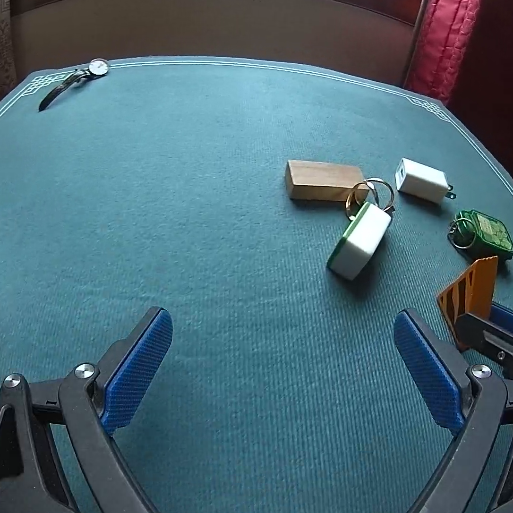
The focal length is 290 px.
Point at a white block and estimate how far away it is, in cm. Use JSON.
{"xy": [353, 251], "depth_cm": 15.2}
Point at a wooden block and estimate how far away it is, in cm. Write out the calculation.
Position in the image: (308, 178)
Endpoints: (285, 179), (356, 183)
Apparent size = √((356 − 285)² + (183 − 179)²) = 71 px
True size ≈ 5.2 cm
Distance from the camera = focal length × true size / apparent size = 290 × 5.2 / 71 = 21.2 cm
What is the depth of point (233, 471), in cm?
8.9
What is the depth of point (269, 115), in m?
0.275
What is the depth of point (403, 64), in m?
0.652
